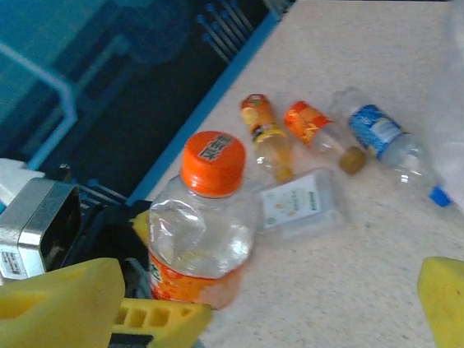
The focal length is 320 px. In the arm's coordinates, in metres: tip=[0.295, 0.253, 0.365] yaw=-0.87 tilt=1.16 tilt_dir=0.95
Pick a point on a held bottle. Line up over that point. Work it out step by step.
Held bottle: at (201, 225)
Going straight down, the gripper lands: below the image
Error right in the image ≈ -0.057 m
Error up in the image ≈ 0.041 m
Image right, in the arm's axes = (cos(yaw), sin(yaw)) = (cos(-0.87), sin(-0.87)) = (0.645, -0.764)
Image up, in the arm's axes = (-sin(yaw), cos(yaw)) = (0.764, 0.645)
Move = error right · image right + error up · image up = -0.057 · (0.645, -0.764) + 0.041 · (0.764, 0.645) = (-0.005, 0.070) m
New position = tip + move = (0.295, 0.253) + (-0.005, 0.070) = (0.290, 0.323) m
Distance to move = √((-0.005)² + 0.070²) = 0.070 m
Lined up before moving (within 0.02 m)? 0.070 ≥ 0.02, so no
